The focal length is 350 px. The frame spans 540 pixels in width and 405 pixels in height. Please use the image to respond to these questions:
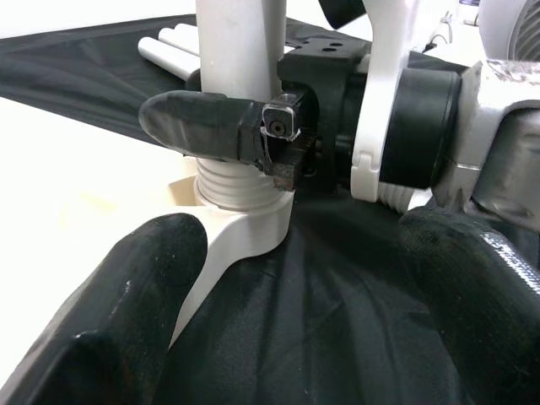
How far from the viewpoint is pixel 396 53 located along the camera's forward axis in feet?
0.308

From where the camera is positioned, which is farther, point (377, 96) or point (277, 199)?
point (277, 199)

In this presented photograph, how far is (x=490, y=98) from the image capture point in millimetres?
95

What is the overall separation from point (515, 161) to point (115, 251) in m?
0.107

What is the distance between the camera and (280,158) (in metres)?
0.112

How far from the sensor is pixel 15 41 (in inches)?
15.27

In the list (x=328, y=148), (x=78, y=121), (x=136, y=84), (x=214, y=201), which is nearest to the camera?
(x=328, y=148)

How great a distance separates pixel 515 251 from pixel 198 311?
0.391ft

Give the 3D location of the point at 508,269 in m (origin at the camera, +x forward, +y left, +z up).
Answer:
(0.061, -0.042, -0.012)

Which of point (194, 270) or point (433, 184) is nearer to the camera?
point (194, 270)

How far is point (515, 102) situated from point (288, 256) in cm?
11.2

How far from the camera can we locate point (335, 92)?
0.107 metres

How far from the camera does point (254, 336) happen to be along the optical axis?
0.138 m

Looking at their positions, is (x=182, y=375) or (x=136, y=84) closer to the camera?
(x=182, y=375)

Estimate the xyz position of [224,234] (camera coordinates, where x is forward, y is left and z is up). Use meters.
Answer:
(0.144, 0.021, -0.014)

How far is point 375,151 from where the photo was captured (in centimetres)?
10.2

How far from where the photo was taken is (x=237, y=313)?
146 millimetres

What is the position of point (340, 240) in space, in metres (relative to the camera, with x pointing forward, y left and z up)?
(0.180, -0.035, -0.021)

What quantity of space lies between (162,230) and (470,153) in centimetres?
8.9

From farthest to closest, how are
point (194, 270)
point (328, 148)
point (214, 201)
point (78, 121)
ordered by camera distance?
point (78, 121) → point (214, 201) → point (328, 148) → point (194, 270)

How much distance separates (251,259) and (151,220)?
0.300 ft

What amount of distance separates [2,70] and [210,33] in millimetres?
318

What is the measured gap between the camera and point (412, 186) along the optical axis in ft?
0.389
